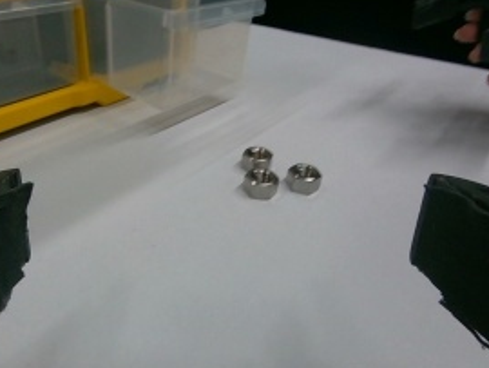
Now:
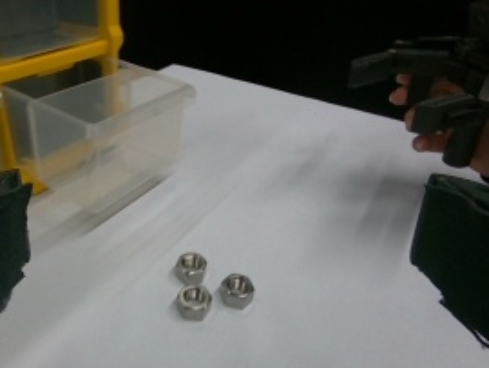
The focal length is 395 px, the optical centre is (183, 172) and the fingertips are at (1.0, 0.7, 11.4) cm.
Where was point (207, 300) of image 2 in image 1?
[274, 181]
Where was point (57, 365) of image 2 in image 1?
[128, 222]
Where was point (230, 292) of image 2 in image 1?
[297, 176]
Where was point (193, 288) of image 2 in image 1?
[260, 170]
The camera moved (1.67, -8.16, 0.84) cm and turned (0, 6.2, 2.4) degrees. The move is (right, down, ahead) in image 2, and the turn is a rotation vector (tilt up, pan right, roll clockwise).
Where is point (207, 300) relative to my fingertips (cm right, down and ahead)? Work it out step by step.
Match in image 1: (274, 181)
Lens distortion: small
With the camera's turn undone = (274, 181) rotated by (0, -6.2, -2.4) degrees = (230, 178)
Shift in y = 178 − 300 = -122 px
Pixels from centre = 178 − 172 = 6 px
Depth = (focal length × move down − pixels from centre × move ahead) ÷ shift = (395 × (-8.16) − 6 × 0.84) ÷ (-122) = (-3223.2 − 5.04) ÷ (-122) = -3228.24 ÷ (-122) = 26.5 cm
Right of the camera = (x − centre x) × depth ÷ focal length = (207 − 183) × 26.5 ÷ 395 = 1.6 cm
Down from the camera = (y − centre y) × depth ÷ focal length = (300 − 172) × 26.5 ÷ 395 = 8.6 cm
Offset = (right, down, depth) − fingertips = (1.6, 8.6, 26.5) − (1.0, 0.7, 11.4) = (0.6, 7.9, 15.1) cm
Would closing now pinch that exact spot? no
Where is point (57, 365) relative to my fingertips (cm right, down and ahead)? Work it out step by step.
Match in image 1: (128, 222)
Lens distortion: small
With the camera's turn undone = (128, 222) rotated by (0, -6.2, -2.4) degrees = (86, 226)
Shift in y = 226 − 365 = -139 px
Pixels from centre = 226 − 172 = 54 px
Depth = (focal length × move down − pixels from centre × move ahead) ÷ shift = (395 × (-8.16) − 54 × 0.84) ÷ (-139) = (-3223.2 − 45.36) ÷ (-139) = -3268.56 ÷ (-139) = 23.5 cm
Right of the camera ≈ -7.6 cm
Down from the camera ≈ 11.6 cm
Offset = (right, down, depth) − fingertips = (-7.6, 11.6, 23.5) − (1.0, 0.7, 11.4) = (-8.6, 10.9, 12.1) cm
Would closing now pinch that exact spot? no
